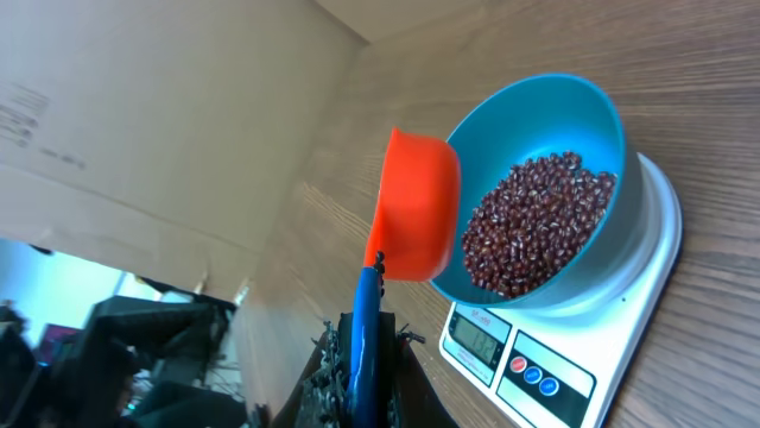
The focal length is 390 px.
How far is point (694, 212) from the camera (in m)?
0.255
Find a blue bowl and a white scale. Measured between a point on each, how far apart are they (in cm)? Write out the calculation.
Blue bowl: pixel (550, 114), depth ≈ 29.2 cm
White scale: pixel (542, 357), depth ≈ 27.9 cm
Gap in the image plane ≈ 18.0 cm
Depth gap = 29.2 − 27.9 = 1.3 cm
Distance = √(gap in the image plane² + depth gap²) = √(18.0² + 1.3²) = 18.0 cm
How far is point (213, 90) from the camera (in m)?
0.878
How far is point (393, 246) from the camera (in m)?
0.141
